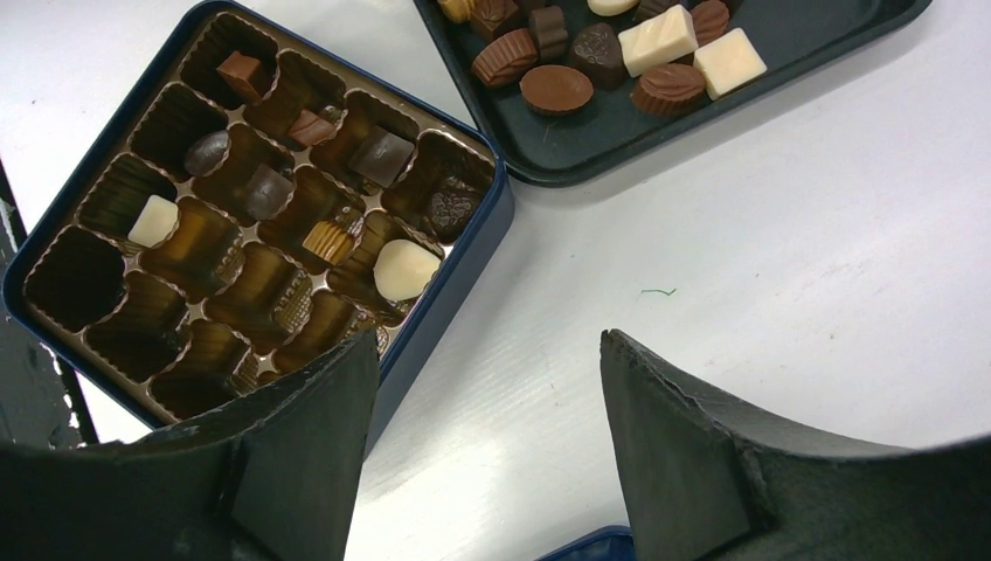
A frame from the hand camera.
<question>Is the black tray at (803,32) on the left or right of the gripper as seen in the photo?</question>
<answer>right</answer>
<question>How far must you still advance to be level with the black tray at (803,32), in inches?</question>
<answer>7.6</answer>
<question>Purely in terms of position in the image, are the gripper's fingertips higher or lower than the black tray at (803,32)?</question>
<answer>lower</answer>
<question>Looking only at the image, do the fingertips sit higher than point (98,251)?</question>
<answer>no</answer>
